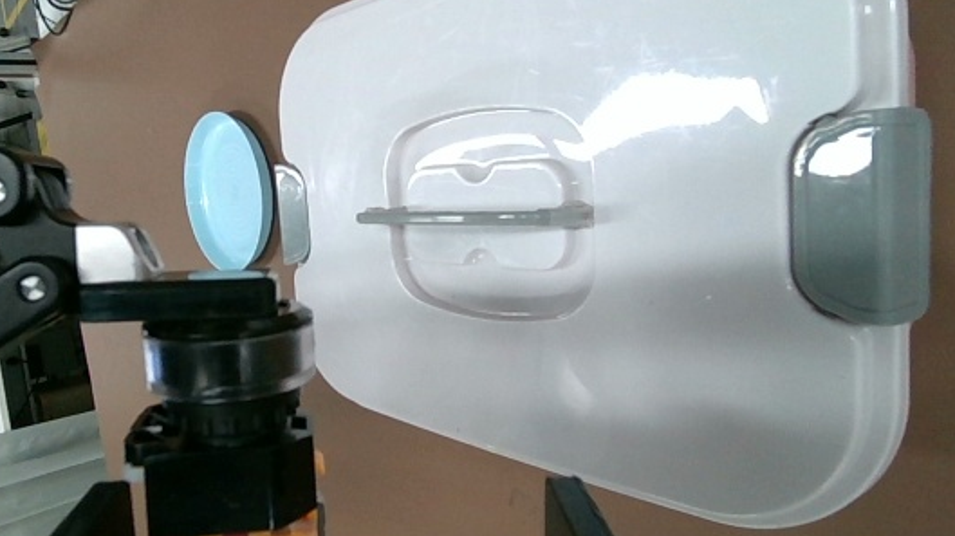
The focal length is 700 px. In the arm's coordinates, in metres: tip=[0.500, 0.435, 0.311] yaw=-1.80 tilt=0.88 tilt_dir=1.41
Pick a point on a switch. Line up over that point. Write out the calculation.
Switch: at (228, 480)
Spot straight below the gripper: (339, 491)
Gap right in the picture: about 0.001 m
Gap up in the picture: about 0.014 m
Picture right, in the arm's axes = (cos(yaw), sin(yaw)) = (cos(-1.80), sin(-1.80)) = (-0.227, -0.974)
Picture up, in the arm's axes = (-sin(yaw), cos(yaw)) = (0.974, -0.227)
Move = gap right * picture right + gap up * picture up = 0.001 * (-0.227, -0.974) + 0.014 * (0.974, -0.227) = (0.013, -0.004) m
Goal = tip + move = (0.500, 0.435) + (0.013, -0.004) = (0.513, 0.431) m
Length of the move = sqrt(0.013^2 + (-0.004)^2) = 0.014 m
Lined up to begin with (within 0.02 m)? 0.014 < 0.02, so yes
